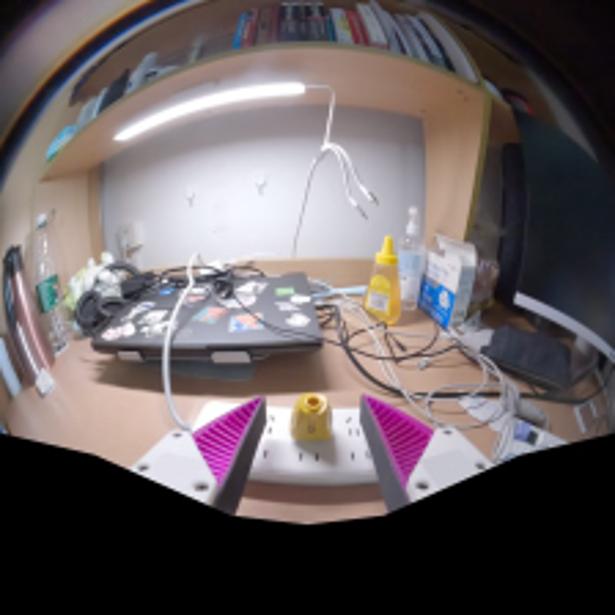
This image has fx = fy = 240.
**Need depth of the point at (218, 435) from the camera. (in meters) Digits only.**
0.102

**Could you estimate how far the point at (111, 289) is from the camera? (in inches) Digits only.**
16.6

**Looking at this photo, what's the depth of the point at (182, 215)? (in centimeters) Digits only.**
61.1

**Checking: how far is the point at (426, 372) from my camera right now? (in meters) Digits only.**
0.292

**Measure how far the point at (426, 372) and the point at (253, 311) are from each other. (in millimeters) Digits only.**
256

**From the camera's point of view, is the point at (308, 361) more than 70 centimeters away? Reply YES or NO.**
NO

